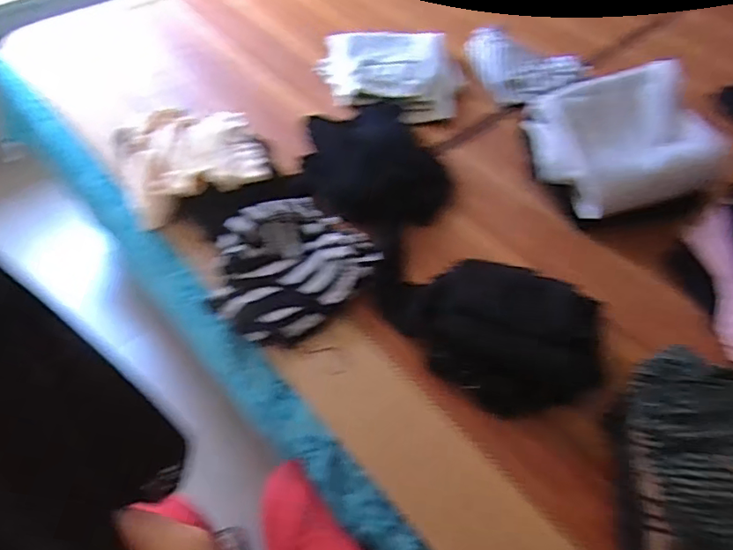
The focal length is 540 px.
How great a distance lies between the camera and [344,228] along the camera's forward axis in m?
0.787

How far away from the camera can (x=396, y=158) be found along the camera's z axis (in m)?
0.935

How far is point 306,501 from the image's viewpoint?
2.007 feet

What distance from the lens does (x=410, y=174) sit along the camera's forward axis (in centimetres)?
92.3

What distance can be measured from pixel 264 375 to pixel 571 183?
0.538 m

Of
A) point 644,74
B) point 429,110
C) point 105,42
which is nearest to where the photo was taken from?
point 644,74

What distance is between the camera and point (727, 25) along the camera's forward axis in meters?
1.306

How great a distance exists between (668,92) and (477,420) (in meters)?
0.582

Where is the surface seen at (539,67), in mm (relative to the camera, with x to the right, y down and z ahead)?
(359, -430, 1115)

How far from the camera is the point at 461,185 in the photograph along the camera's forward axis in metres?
0.940

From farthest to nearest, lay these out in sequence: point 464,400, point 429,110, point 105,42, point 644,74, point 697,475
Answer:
point 105,42 → point 429,110 → point 644,74 → point 464,400 → point 697,475

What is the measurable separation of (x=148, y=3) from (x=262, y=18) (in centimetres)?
26.7

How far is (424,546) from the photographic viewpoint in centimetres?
56.9

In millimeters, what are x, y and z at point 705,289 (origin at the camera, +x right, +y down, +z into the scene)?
(473, 20, 752)

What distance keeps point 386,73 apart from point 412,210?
338 mm

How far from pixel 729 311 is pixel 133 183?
2.892ft

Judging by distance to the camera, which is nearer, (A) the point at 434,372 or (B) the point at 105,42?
(A) the point at 434,372

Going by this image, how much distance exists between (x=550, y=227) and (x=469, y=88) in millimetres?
381

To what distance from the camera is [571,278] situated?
844mm

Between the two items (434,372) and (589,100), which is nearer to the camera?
(434,372)

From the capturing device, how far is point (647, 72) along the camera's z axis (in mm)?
861

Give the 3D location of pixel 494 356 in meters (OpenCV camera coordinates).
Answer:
(0.164, 0.104, 0.689)

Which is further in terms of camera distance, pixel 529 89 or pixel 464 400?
pixel 529 89
